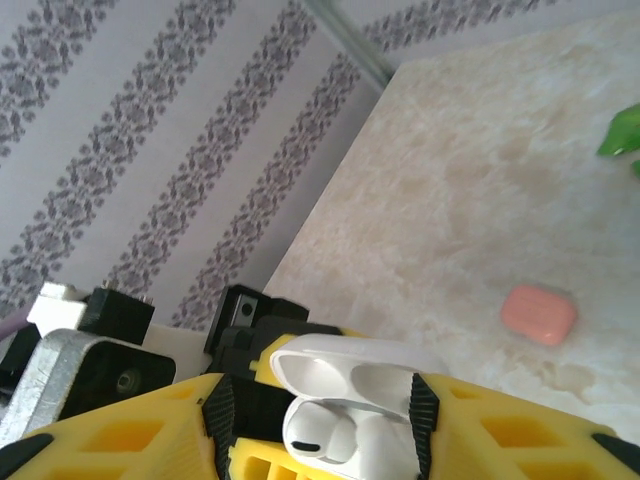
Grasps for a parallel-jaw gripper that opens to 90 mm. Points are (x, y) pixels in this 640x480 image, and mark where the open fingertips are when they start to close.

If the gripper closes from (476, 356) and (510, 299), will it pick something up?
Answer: No

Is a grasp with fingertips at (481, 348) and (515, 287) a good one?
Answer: No

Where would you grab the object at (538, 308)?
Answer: [[522, 348], [557, 286]]

